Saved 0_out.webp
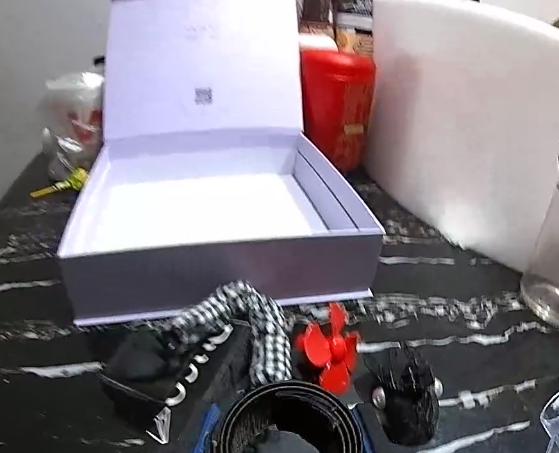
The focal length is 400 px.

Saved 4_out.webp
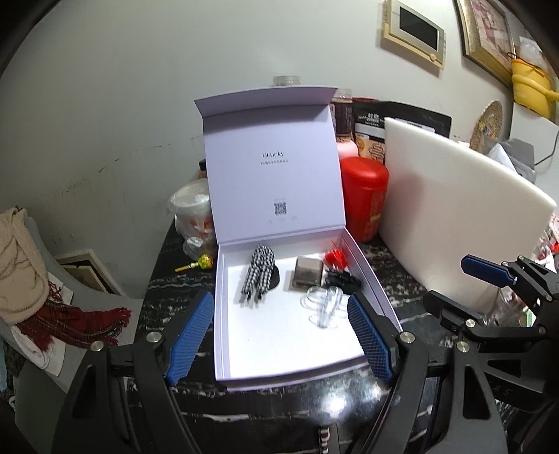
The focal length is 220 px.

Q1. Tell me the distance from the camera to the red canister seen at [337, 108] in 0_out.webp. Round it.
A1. About 0.45 m.

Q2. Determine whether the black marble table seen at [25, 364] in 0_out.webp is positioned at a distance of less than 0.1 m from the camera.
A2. no

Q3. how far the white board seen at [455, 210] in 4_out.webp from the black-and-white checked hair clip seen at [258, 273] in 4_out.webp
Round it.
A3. Straight line: 0.31 m.

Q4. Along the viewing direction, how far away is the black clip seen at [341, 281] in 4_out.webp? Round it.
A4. 0.32 m or so.

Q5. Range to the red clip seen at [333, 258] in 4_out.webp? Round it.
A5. The red clip seen at [333, 258] in 4_out.webp sits about 0.36 m away.

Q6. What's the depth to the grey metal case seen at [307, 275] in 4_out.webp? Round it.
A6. 0.32 m.

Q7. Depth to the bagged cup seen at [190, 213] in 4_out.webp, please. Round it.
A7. About 0.34 m.

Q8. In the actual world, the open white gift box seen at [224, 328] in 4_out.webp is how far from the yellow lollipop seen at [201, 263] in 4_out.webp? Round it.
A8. Somewhere around 0.15 m.

